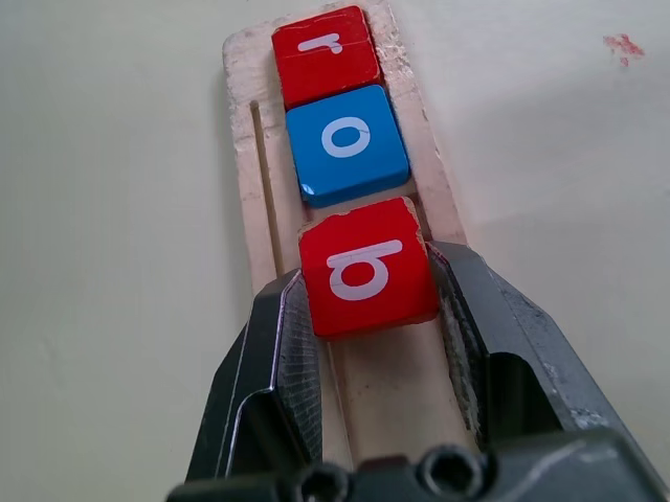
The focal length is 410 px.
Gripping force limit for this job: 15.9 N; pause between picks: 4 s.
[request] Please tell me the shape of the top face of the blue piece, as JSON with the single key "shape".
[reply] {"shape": "square"}
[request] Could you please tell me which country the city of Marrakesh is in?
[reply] Marrakesh is in Morocco.
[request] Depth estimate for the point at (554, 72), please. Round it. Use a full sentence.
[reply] The camera sees the point at (554, 72) at a depth of 13 centimetres.
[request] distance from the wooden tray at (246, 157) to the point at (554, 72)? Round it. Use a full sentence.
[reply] The vector from the wooden tray at (246, 157) to the point at (554, 72) has a length of 10 centimetres.
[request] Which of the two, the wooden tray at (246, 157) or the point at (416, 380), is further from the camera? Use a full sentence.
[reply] Of the wooden tray at (246, 157) and the point at (416, 380), the one sitting further away is the wooden tray at (246, 157).
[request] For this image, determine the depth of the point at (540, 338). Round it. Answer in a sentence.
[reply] The camera's distance to the point at (540, 338) comes out to 6 centimetres.
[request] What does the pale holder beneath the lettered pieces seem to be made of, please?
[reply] It seems to be made of wood.
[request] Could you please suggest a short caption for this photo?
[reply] Gripper holding a red letter piece
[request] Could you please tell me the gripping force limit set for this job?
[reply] The gripping force limit is 15.9 N.
